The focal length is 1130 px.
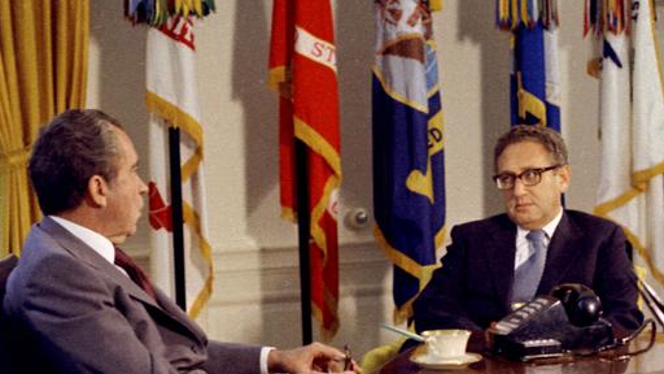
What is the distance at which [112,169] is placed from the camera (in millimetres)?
2463

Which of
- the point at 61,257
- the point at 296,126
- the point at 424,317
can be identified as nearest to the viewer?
the point at 61,257

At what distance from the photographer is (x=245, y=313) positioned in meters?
4.68

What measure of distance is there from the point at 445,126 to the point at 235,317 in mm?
1193

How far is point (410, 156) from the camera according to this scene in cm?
439

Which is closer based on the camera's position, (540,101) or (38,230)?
(38,230)

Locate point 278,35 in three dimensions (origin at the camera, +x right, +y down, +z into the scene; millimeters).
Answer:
(-208, -583, 4381)

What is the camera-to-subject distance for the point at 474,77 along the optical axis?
4.81m

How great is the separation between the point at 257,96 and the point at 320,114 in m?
0.47

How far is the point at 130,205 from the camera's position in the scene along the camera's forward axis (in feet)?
8.20

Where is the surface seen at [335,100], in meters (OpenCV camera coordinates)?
(0.01, -0.33, 4.35)

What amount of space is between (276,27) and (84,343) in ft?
7.77

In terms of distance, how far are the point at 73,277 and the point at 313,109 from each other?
214 cm

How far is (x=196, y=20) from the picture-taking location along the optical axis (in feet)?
15.0

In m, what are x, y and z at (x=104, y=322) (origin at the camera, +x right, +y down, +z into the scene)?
(-0.45, 0.27, 2.24)

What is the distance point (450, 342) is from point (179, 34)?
2.25 meters

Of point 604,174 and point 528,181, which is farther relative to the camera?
point 604,174

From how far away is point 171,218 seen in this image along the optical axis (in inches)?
167

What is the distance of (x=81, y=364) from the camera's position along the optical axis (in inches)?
87.6

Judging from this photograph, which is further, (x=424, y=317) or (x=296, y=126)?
(x=296, y=126)

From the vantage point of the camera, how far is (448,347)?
231 centimetres

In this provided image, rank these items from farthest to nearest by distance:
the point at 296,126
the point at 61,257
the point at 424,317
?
the point at 296,126, the point at 424,317, the point at 61,257

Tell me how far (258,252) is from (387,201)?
0.62 m
